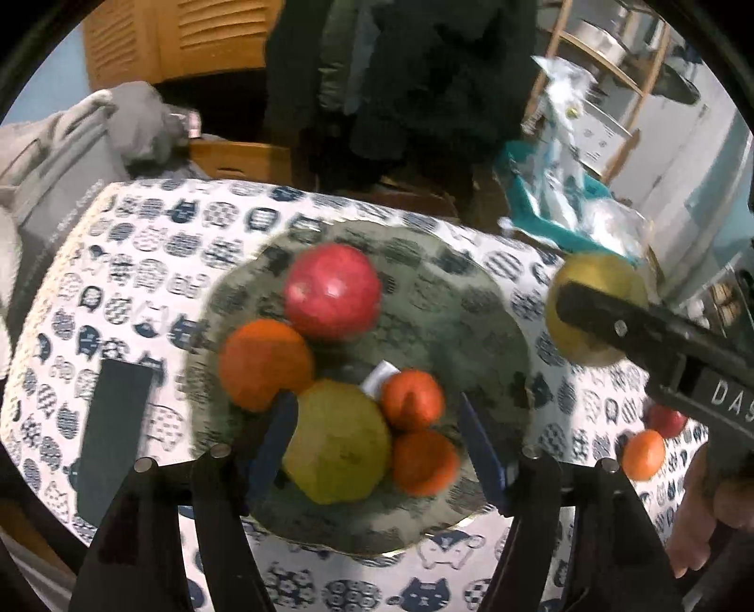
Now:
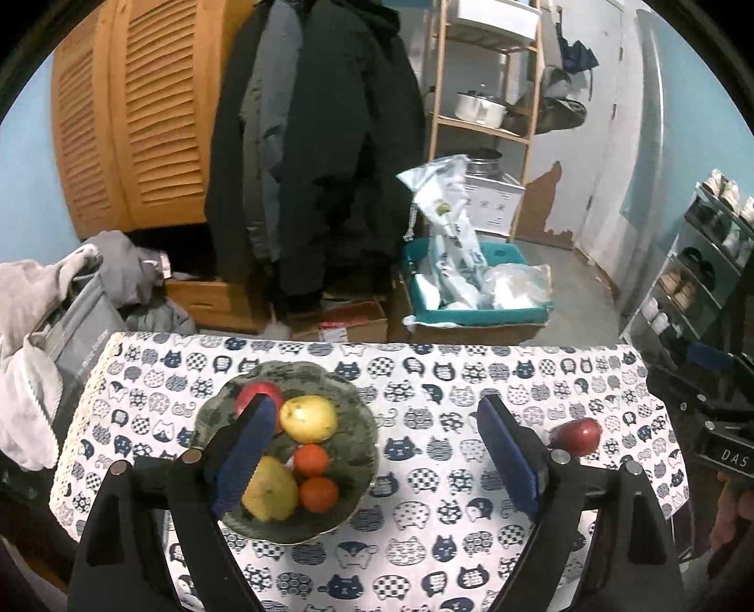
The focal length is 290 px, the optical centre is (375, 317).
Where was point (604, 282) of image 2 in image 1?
[651, 263]
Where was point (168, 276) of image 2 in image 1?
[195, 135]
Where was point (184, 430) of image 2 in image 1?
[183, 318]
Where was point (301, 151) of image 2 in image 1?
out of view
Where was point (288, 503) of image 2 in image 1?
[373, 475]
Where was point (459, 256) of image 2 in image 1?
[569, 172]
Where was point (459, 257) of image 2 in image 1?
[569, 173]
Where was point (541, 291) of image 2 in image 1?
[635, 243]
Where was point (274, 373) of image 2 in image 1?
[347, 242]
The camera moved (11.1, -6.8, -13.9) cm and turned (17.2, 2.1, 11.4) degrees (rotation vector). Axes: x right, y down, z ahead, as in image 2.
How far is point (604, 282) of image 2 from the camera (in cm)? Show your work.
Same point in image 1: (651, 263)
Lens distortion: too large to triangulate
Estimated depth ≈ 142.9 cm
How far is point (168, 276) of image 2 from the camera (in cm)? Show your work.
Same point in image 1: (195, 135)
Lens distortion: too large to triangulate
Estimated depth ≈ 79.2 cm
